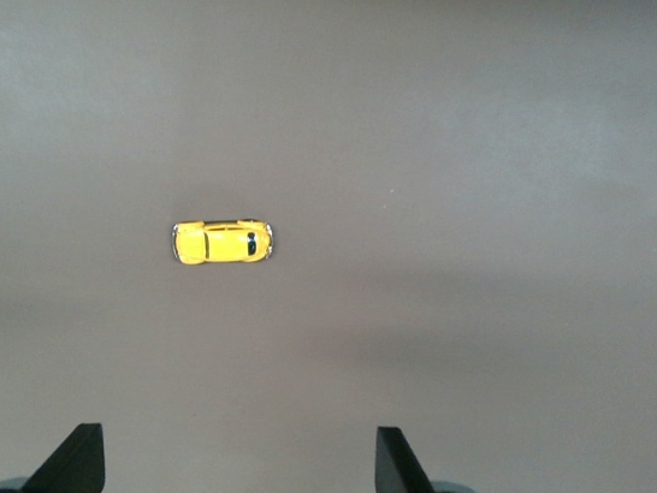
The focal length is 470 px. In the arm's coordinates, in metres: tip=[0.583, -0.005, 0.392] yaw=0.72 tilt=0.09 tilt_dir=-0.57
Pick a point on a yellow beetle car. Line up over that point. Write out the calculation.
Yellow beetle car: at (243, 241)
Spot straight below the gripper: (253, 256)
Offset right in the image ≈ -0.010 m
Offset up in the image ≈ 0.018 m
Image right, in the arm's axes = (cos(yaw), sin(yaw)) = (cos(0.72), sin(0.72)) = (0.752, 0.659)
Image up, in the arm's axes = (-sin(yaw), cos(yaw)) = (-0.659, 0.752)
Move = offset right × image right + offset up × image up = -0.010 × (0.752, 0.659) + 0.018 × (-0.659, 0.752) = (-0.019, 0.007) m
New position = tip + move = (0.583, -0.005) + (-0.019, 0.007) = (0.564, 0.002) m
Distance to move = √((-0.019)² + 0.007²) = 0.02025 m
Lined up before the move (within 0.02 m)? 0.02025 ≥ 0.02, so no
